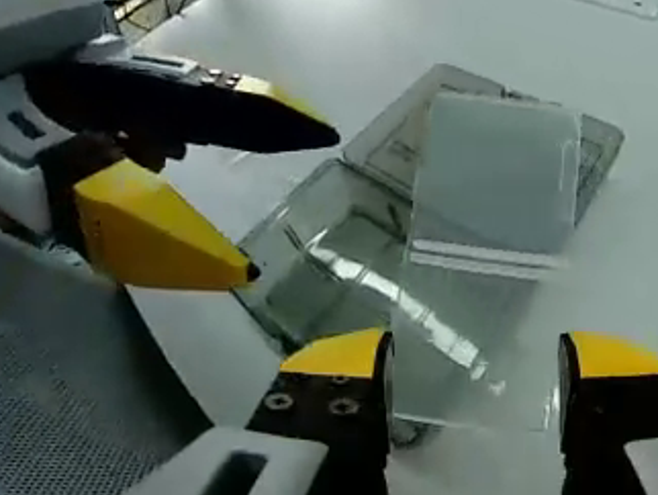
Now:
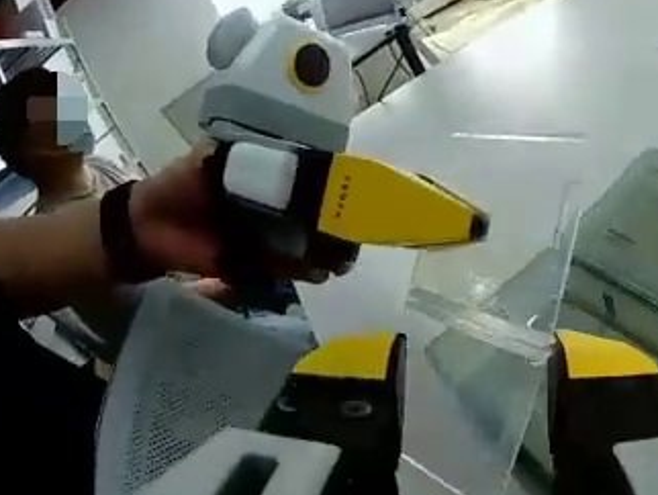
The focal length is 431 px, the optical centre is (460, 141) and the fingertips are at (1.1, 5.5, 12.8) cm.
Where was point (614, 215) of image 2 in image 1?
[397, 128]
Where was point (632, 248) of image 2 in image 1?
[415, 159]
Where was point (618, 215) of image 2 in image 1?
[401, 128]
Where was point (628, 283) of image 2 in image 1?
[414, 195]
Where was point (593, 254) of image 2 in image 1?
[378, 166]
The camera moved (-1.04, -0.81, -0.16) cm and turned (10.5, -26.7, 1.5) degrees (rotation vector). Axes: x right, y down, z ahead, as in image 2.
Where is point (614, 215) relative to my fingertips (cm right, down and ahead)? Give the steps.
Same point in image 1: (397, 128)
Lens distortion: small
Without the rotation = (397, 128) rotated by (-10.5, 26.7, -1.5) degrees = (605, 209)
Parallax in x = 605 - 614 = -9 px, too small to triangulate
Estimated depth ≈ 30.8 cm
Right of the camera ≈ 11.6 cm
Down from the camera ≈ 5.6 cm
Offset = (right, down, depth) - fingertips = (11.6, 5.6, 30.8) - (1.1, 5.5, 12.8) = (10.5, 0.1, 18.0) cm
Is that point where the fingertips would close? no
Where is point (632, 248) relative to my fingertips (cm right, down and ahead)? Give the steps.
Same point in image 1: (415, 159)
Lens distortion: too large to triangulate
Estimated depth ≈ 27.7 cm
Right of the camera ≈ 11.9 cm
Down from the camera ≈ 7.5 cm
Offset = (right, down, depth) - fingertips = (11.9, 7.5, 27.7) - (1.1, 5.5, 12.8) = (10.8, 2.0, 14.9) cm
Is that point where the fingertips would close? no
